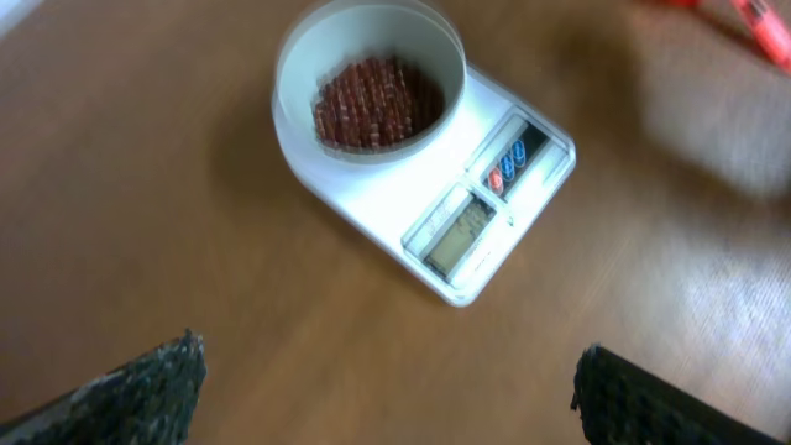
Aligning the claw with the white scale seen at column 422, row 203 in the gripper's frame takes 1.9 centimeters to the right and 4.4 centimeters down.
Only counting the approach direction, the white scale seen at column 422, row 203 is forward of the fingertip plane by 20.1 centimeters.
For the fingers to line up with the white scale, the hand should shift 1.9 centimeters to the right.
